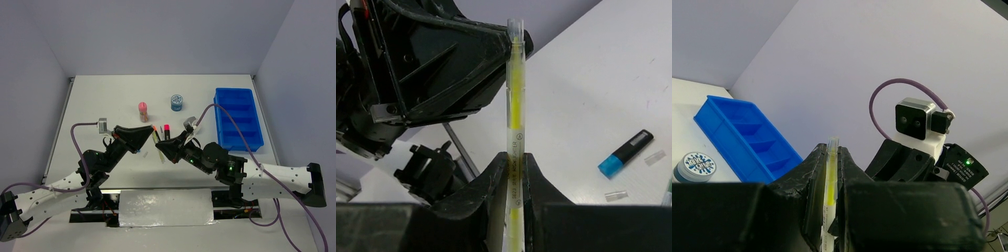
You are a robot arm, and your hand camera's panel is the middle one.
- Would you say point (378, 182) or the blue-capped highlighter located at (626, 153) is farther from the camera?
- That would be point (378, 182).
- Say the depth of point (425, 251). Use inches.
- Estimated at 1.6 inches.
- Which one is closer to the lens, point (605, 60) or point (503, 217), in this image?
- That's point (503, 217).
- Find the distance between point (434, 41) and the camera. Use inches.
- It's about 6.2 inches away.
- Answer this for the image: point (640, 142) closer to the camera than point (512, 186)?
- no
